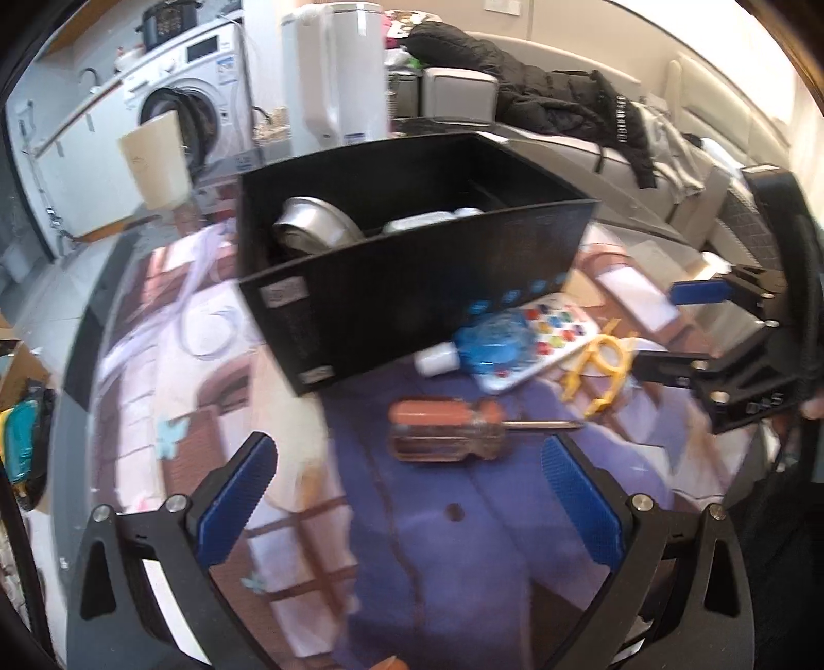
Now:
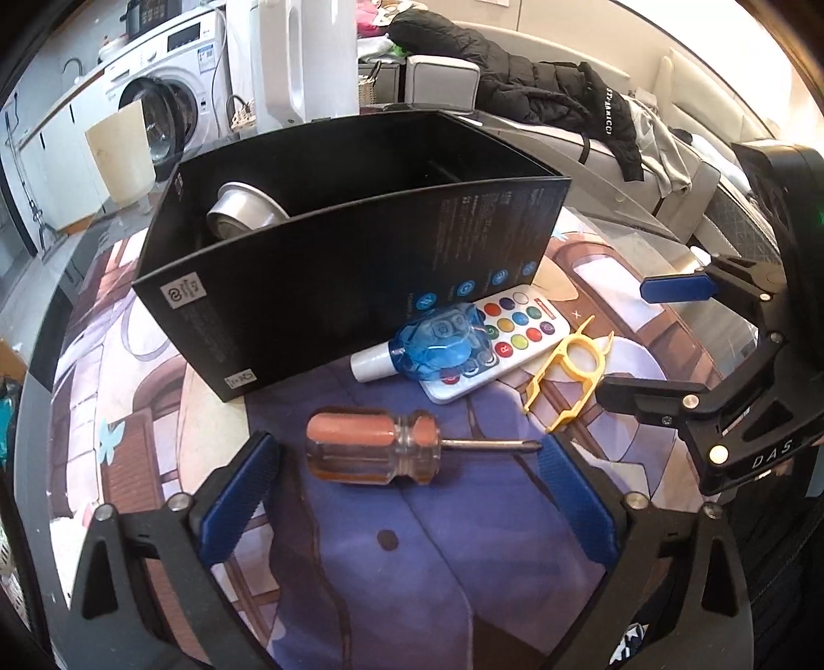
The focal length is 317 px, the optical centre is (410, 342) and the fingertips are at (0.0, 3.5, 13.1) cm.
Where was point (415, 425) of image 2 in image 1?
[482, 409]
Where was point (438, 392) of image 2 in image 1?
[492, 384]
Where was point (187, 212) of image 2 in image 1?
[253, 223]
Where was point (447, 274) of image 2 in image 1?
[497, 284]
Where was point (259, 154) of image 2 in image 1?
[317, 171]
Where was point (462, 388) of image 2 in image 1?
[512, 380]
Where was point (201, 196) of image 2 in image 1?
[261, 208]
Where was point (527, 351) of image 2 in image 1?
[564, 349]
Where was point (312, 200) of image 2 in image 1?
[374, 214]
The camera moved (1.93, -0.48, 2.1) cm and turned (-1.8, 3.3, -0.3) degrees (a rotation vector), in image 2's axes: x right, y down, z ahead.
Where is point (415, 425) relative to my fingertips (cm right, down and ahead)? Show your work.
Match in image 1: (482, 409)
Lens distortion: small
With the camera's turn undone = (482, 409) rotated by (1.8, -3.3, 0.3) degrees = (462, 398)
Parallax in x = 462 - 415 = 47 px
Pixels from centre = 462 - 410 = 52 px
Depth = (focal length · move right - pixels from centre · move ahead) / parallax = (317 · 1.93 - 52 · 2.1) / 47 = (611.81 - 109.2) / 47 = 502.61 / 47 = 10.7 cm
Right of the camera = (x - centre x) · depth / focal length = (415 - 410) · 10.7 / 317 = 0.2 cm
Down from the camera = (y - centre y) · depth / focal length = (425 - 342) · 10.7 / 317 = 2.8 cm
From the fingertips = (right, down, depth) - fingertips = (0.2, 2.8, 10.7) - (0.0, 3.5, 13.1) = (0.2, -0.7, -2.4) cm
Between the fingers? maybe
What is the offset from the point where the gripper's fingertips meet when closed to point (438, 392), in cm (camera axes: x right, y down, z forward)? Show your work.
Match in image 1: (492, 384)
Lens distortion: too large to triangulate
Depth by eye ≈ 12.6 cm
Right of the camera = (x - centre x) · depth / focal length = (438 - 410) · 12.6 / 317 = 1.1 cm
Down from the camera = (y - centre y) · depth / focal length = (392 - 342) · 12.6 / 317 = 2.0 cm
From the fingertips = (right, down, depth) - fingertips = (1.1, 2.0, 12.6) - (0.0, 3.5, 13.1) = (1.1, -1.5, -0.5) cm
Between the fingers? maybe
